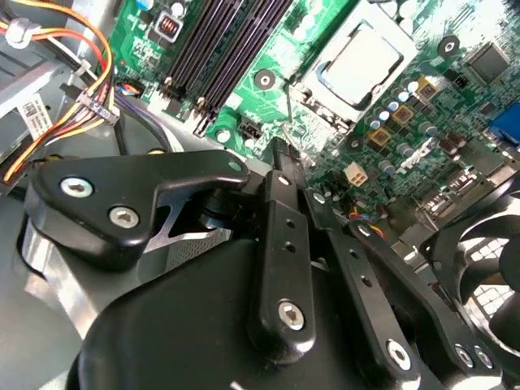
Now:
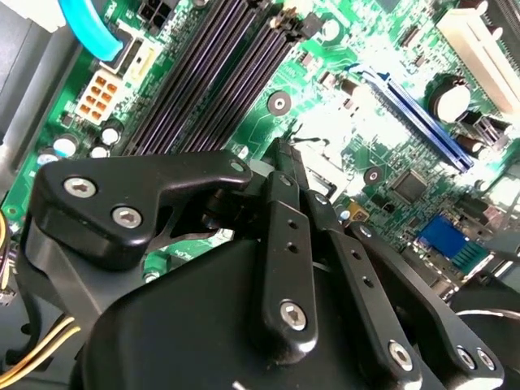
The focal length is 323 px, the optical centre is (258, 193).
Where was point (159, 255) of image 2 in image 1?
[230, 112]
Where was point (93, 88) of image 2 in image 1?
out of view
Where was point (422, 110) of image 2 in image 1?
out of view
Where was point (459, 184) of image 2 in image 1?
out of view
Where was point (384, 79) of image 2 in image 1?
out of view
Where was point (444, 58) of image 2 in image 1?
out of view
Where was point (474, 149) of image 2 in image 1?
out of view
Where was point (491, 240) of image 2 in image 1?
out of view
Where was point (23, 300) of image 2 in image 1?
[119, 146]
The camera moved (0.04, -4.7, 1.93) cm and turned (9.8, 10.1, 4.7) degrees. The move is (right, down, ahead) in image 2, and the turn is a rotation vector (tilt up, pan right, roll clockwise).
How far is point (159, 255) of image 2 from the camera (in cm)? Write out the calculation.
In image 1: (230, 112)
Lens distortion: small
Corrected for the turn = (230, 112) rotated by (-9.8, -10.1, -4.7) degrees = (168, 172)
Shift in y = 172 - 255 = -83 px
Pixels from centre = 172 - 193 = -21 px
Depth = (focal length * move down - pixels from centre * move ahead) / shift = (323 * (-4.7) - (-21) * 1.93) / (-83) = (-1518.1 - (-40.53)) / (-83) = -1477.57 / (-83) = 17.8 cm
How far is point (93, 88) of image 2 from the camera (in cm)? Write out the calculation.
In image 1: out of view, so can't triangulate
Depth ≈ 12.3 cm
